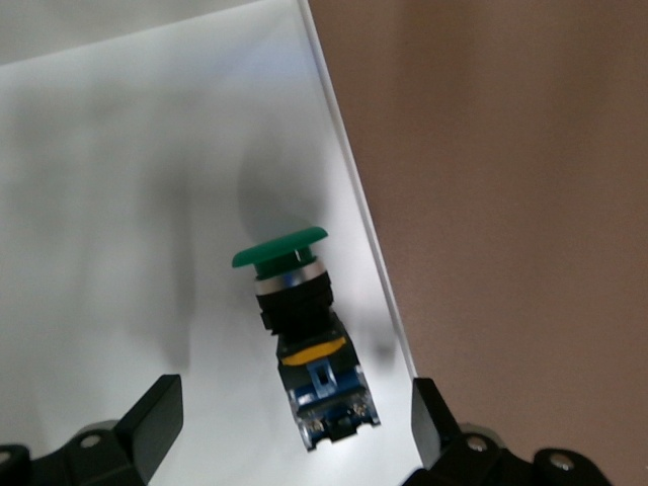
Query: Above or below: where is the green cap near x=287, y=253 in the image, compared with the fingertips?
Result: above
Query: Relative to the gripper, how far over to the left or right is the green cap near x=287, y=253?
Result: left 0.4 cm
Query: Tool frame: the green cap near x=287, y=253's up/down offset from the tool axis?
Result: up 5.8 cm
